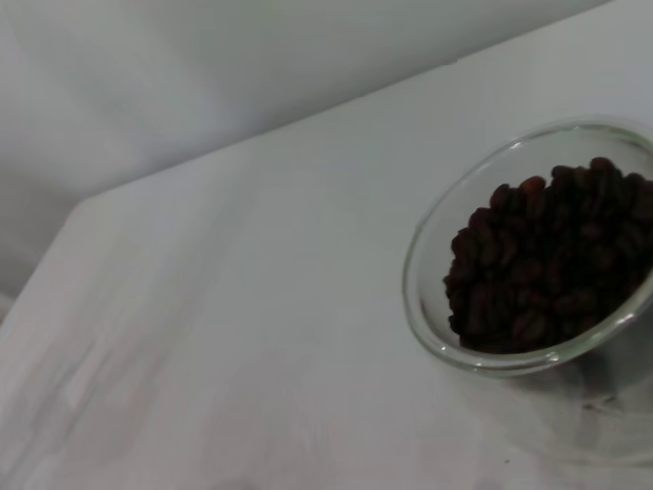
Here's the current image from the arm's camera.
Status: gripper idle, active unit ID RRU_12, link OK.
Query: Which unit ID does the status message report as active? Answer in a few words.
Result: RRU_12
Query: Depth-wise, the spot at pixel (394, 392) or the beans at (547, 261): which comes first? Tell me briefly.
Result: Closer: the beans at (547, 261)
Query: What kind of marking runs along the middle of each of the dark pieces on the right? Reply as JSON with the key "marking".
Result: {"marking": "groove"}
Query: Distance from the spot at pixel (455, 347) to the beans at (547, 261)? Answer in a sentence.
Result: I get 47 mm.
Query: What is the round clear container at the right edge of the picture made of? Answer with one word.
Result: Glass
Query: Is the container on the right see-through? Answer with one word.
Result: Yes
